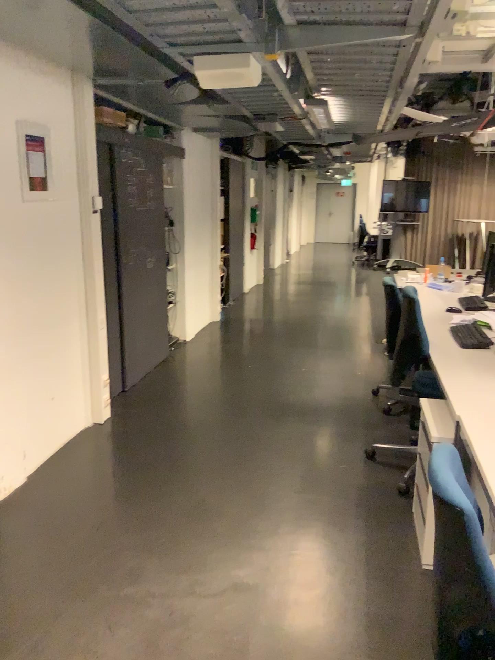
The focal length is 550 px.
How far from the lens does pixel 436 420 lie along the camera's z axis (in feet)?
7.59

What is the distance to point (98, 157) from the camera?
139 inches

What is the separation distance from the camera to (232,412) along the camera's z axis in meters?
3.98

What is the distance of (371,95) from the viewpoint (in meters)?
3.47

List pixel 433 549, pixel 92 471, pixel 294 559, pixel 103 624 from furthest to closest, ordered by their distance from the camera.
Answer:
pixel 92 471, pixel 294 559, pixel 433 549, pixel 103 624

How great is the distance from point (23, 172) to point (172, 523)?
1927 millimetres

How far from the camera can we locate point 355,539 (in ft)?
8.20

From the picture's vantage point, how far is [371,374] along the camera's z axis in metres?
4.84

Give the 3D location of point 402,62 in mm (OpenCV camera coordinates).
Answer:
(709, -1187, 2494)

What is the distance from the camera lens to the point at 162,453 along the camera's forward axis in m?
3.33

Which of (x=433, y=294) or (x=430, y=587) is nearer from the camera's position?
(x=430, y=587)

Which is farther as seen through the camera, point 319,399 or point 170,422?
point 319,399

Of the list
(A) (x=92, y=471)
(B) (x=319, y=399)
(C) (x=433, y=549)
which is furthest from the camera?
(B) (x=319, y=399)

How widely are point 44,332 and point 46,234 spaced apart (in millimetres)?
556

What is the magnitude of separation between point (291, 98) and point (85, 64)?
1.26 m

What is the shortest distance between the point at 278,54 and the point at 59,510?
2.37 m

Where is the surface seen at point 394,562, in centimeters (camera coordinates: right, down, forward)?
(63, 102, 234)

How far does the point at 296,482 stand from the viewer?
3008mm

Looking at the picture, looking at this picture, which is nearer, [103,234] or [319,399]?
[103,234]

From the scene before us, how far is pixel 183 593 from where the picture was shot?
2.16m

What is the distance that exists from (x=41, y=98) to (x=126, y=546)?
235 centimetres

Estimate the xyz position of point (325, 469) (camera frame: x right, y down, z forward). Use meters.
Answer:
(0.45, 0.84, 3.15)

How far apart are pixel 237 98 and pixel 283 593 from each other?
2.85 meters
